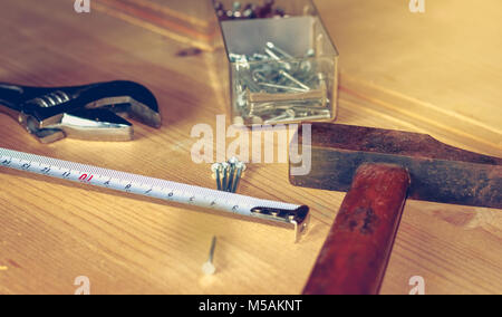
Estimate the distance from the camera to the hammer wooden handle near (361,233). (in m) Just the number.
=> 0.360
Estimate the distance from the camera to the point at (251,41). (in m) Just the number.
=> 0.515
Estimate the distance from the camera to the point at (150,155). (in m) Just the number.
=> 0.453
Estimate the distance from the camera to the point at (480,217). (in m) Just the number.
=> 0.410
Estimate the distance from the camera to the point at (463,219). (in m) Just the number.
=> 0.409
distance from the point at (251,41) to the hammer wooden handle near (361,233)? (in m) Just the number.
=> 0.193
